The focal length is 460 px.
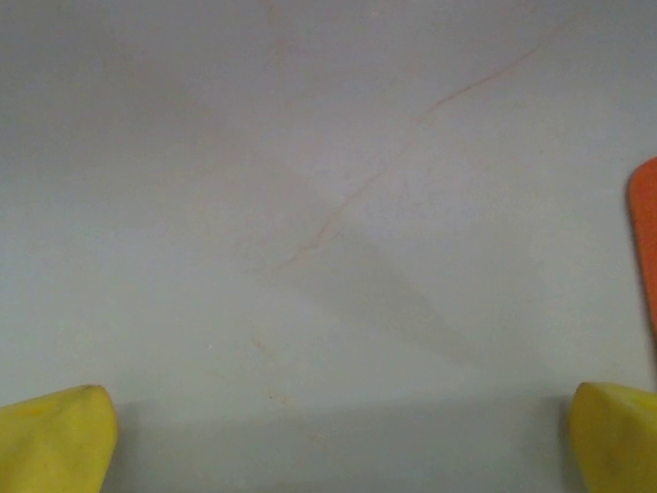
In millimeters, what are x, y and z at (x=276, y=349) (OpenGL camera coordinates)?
(-12, -23, -102)

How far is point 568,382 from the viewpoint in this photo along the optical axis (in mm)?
98

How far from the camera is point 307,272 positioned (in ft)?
0.334

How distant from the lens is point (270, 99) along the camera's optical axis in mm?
102

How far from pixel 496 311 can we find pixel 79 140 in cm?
10.2

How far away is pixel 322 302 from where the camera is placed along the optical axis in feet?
0.333

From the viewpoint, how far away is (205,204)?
4.07 inches

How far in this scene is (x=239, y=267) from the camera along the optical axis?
0.103m

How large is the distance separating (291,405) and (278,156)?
2.20 inches

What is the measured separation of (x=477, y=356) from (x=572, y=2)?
0.080 meters

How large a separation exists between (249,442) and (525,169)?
0.282 feet

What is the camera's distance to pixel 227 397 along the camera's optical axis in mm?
103

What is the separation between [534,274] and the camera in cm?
9.8

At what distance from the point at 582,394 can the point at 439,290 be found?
0.034 meters

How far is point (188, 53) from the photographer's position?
0.103m

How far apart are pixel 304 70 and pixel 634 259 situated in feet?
0.272

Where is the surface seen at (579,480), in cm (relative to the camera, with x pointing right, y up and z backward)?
(5.4, -5.1, -9.8)

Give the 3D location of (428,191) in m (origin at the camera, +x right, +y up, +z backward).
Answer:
(0.022, 0.012, -0.100)
